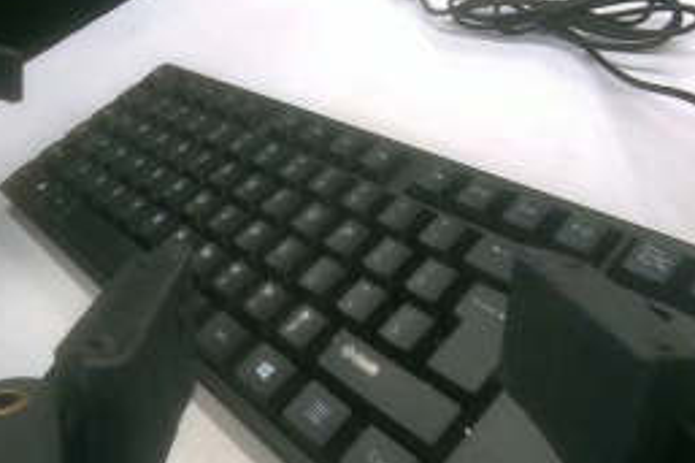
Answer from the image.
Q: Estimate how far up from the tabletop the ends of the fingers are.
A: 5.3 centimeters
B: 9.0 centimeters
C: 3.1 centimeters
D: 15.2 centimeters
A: B
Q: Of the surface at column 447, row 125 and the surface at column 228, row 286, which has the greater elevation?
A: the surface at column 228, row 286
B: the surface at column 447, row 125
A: A
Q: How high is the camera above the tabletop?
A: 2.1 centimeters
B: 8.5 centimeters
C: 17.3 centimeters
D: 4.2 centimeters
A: C
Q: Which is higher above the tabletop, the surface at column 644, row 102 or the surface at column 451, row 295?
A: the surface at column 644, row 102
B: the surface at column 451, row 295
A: B
